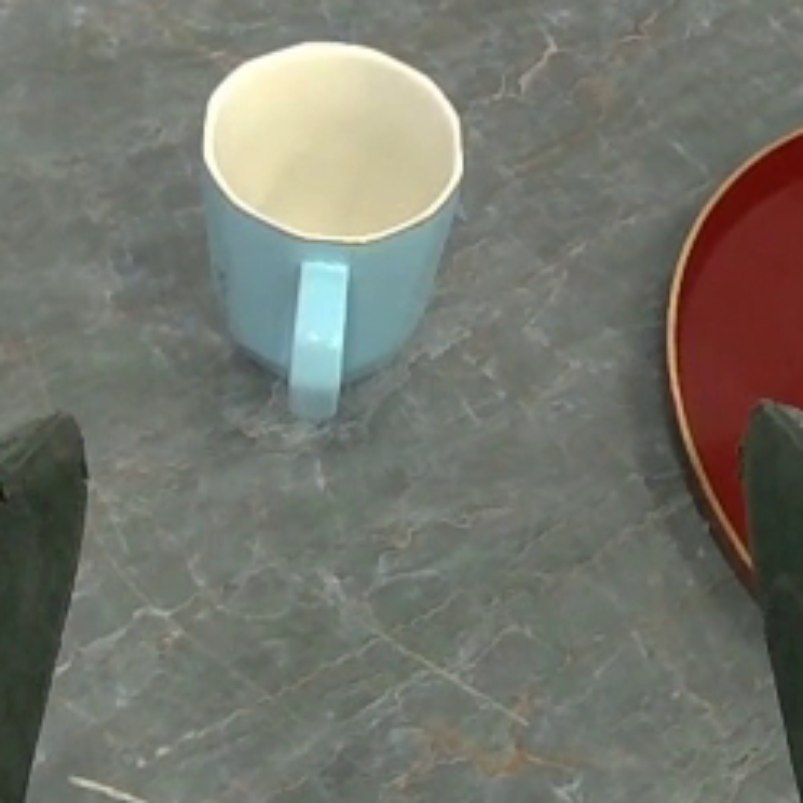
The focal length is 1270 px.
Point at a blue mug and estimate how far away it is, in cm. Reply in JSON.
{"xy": [328, 137], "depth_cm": 43.5}
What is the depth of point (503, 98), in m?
0.57
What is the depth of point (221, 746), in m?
0.40
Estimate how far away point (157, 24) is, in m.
0.57
